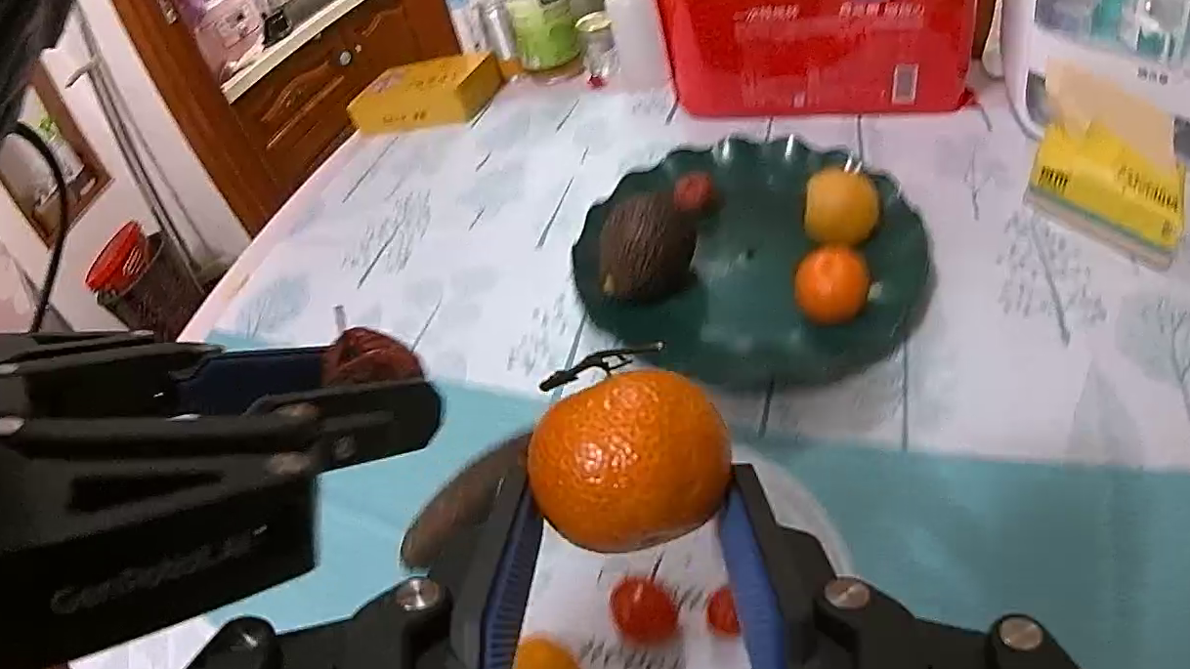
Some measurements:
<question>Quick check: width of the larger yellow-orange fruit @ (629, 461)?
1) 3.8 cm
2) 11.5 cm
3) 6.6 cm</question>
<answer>1</answer>
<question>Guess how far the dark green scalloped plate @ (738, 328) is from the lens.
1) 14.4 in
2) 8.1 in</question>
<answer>1</answer>
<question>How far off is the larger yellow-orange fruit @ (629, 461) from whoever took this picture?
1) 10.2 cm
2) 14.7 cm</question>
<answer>1</answer>
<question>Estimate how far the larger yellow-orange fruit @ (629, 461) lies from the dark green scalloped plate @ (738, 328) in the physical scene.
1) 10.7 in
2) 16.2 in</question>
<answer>1</answer>
